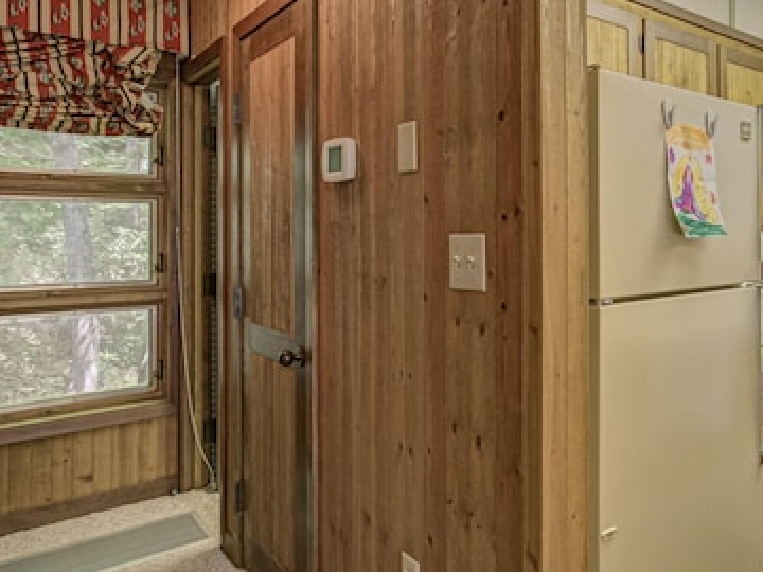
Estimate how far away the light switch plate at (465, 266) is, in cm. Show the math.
Edges: (468, 233), (469, 291)
Physical size ≈ 13.2 cm
Apparent size = √((469 − 468)² + (291 − 233)²) = 58 px
Focal length ≈ 620 px
Distance = focal length × physical size / apparent size = 620 × 13.2 / 58 = 141.1 cm
